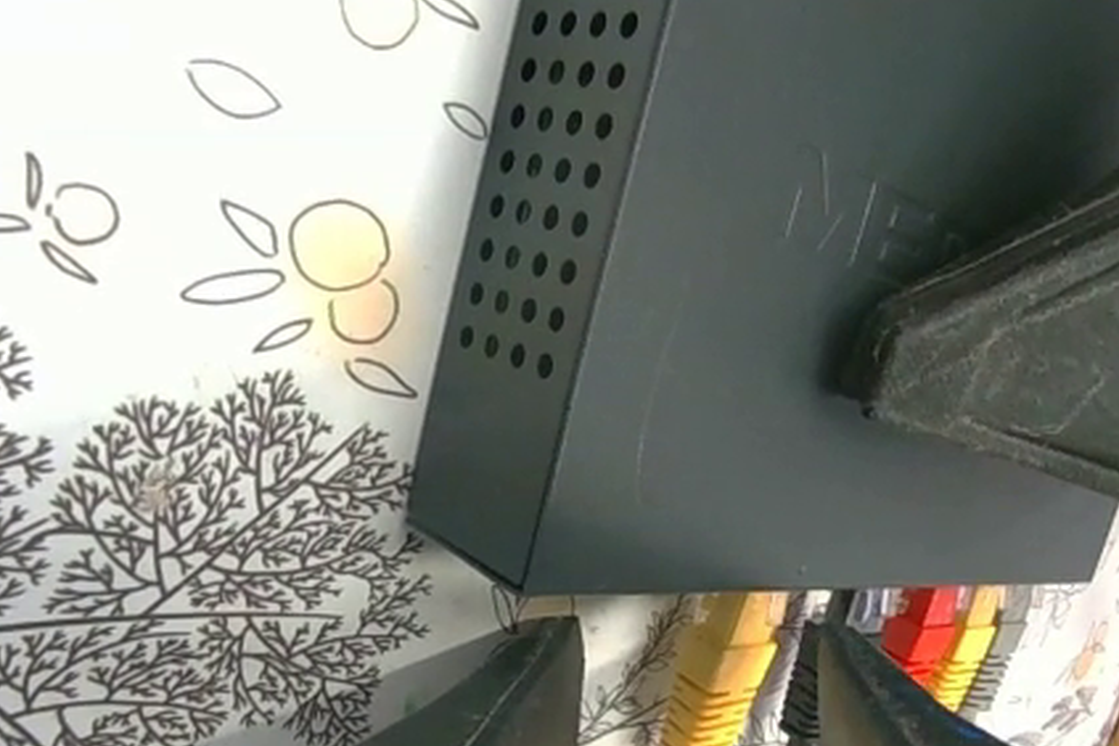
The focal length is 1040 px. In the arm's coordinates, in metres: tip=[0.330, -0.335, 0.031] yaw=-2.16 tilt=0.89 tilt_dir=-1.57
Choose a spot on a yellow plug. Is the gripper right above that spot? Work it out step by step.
Yellow plug: at (728, 670)
Where the gripper would land: (619, 608)
Gap right in the image ≈ 0.014 m
Gap up in the image ≈ -0.014 m
Image right, in the arm's axes = (cos(yaw), sin(yaw)) = (cos(-2.16), sin(-2.16)) = (-0.556, -0.831)
Image up, in the arm's axes = (-sin(yaw), cos(yaw)) = (0.831, -0.556)
Move = gap right · image right + gap up · image up = 0.014 · (-0.556, -0.831) + (-0.014) · (0.831, -0.556) = (-0.019, -0.004) m
New position = tip + move = (0.330, -0.335) + (-0.019, -0.004) = (0.311, -0.339) m
Length of the move = √((-0.019)² + (-0.004)²) = 0.019 m
Lined up (within 0.02 m)? 0.019 < 0.02, so yes
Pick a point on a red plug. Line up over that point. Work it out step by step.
Red plug: at (921, 630)
Where the gripper would land: (619, 608)
Gap right in the image ≈ 0.070 m
Gap up in the image ≈ -0.030 m
Image right, in the arm's axes = (cos(yaw), sin(yaw)) = (cos(-2.16), sin(-2.16)) = (-0.556, -0.831)
Image up, in the arm's axes = (-sin(yaw), cos(yaw)) = (0.831, -0.556)
Move = gap right · image right + gap up · image up = 0.070 · (-0.556, -0.831) + (-0.030) · (0.831, -0.556) = (-0.064, -0.041) m
New position = tip + move = (0.330, -0.335) + (-0.064, -0.041) = (0.266, -0.376) m
Length of the move = √((-0.064)² + (-0.041)²) = 0.076 m
Lined up to begin with (within 0.02 m)? 0.076 ≥ 0.02, so no
